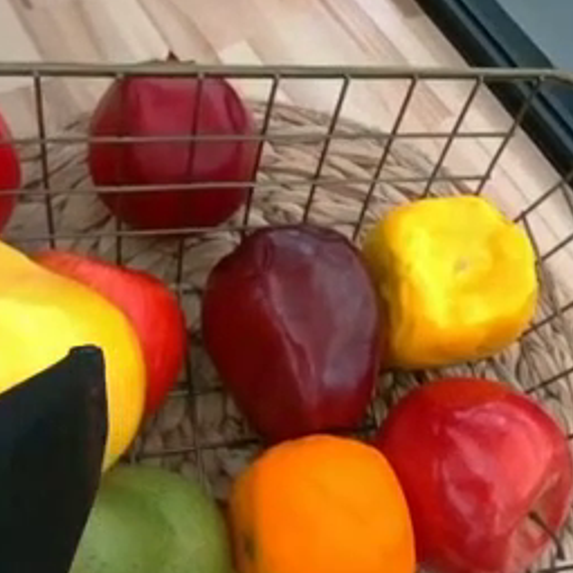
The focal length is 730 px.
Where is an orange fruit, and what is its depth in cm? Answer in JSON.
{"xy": [322, 526], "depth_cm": 25.1}
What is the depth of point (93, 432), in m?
0.10
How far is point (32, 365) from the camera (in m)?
0.20
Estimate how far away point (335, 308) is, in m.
0.29
